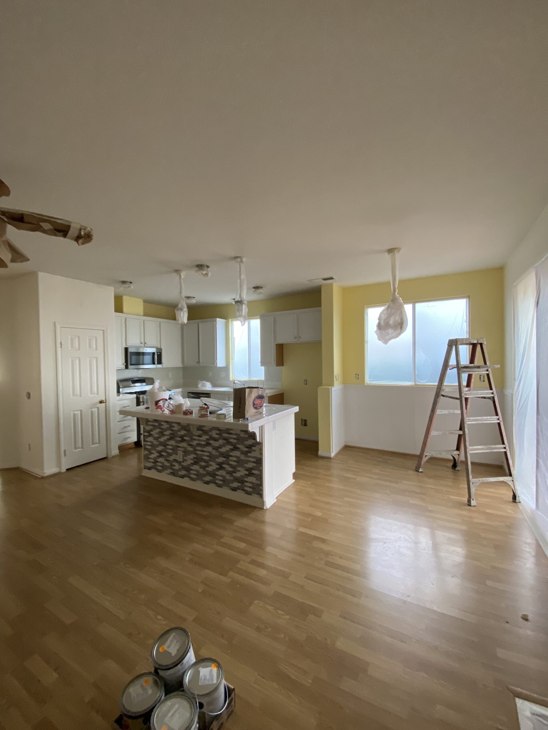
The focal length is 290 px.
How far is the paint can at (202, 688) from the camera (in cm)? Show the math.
Edges: (208, 657), (208, 713)
True size ≈ 22.7 cm
Apparent size = 713 - 657 = 56 px
Depth = focal length * true size / apparent size = 290 * 22.7 / 56 = 117.6 cm
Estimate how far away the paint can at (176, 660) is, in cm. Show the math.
Edges: (173, 627), (173, 692)
True size ≈ 28.1 cm
Apparent size = 692 - 627 = 65 px
Depth = focal length * true size / apparent size = 290 * 28.1 / 65 = 125.4 cm
